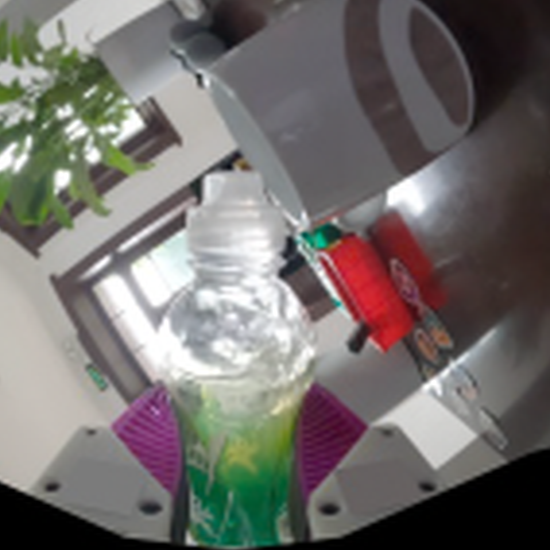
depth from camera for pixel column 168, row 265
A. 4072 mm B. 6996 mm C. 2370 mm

A

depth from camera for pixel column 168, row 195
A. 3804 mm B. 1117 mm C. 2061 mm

A

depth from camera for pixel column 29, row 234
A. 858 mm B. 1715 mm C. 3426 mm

C

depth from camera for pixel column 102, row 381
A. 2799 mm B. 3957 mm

B

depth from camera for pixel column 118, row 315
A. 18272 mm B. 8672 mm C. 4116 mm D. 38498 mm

C

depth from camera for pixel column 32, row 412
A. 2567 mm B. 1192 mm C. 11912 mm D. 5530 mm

A

